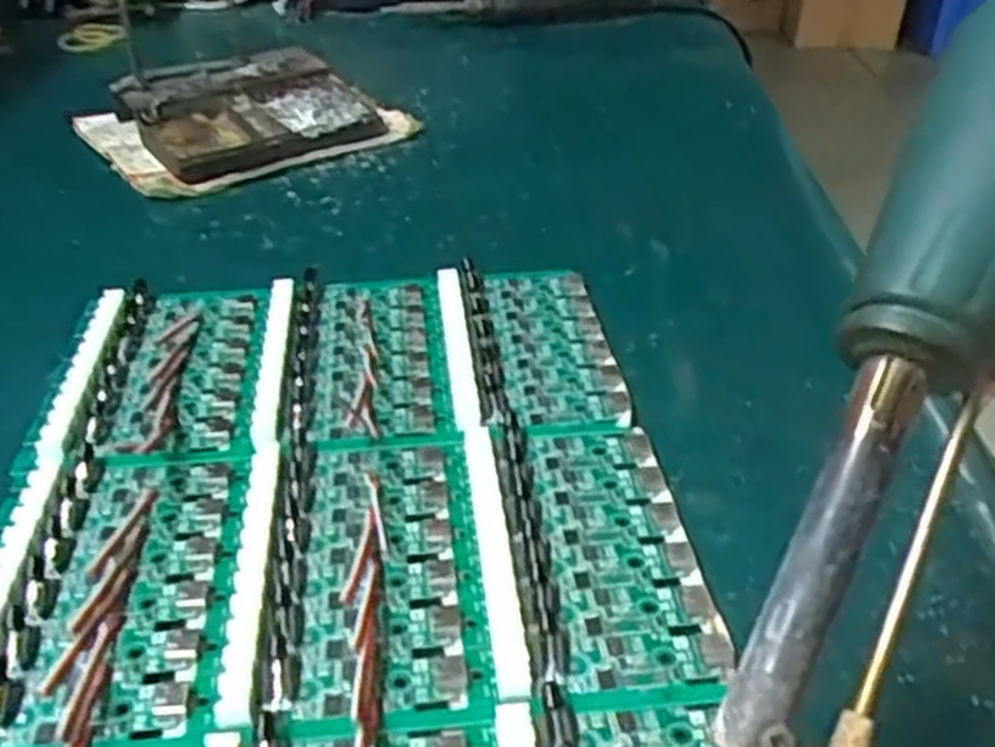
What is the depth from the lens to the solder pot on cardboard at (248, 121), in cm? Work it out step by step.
Edges: (104, 160), (409, 114)
Physical size across the line of sight ≈ 16.6 cm
Size in the image = √((409 − 104)² + (160 − 114)²) = 308 px
Focal length ≈ 980 px
Depth = focal length × physical size / size in the image = 980 × 16.6 / 308 = 52.8 cm
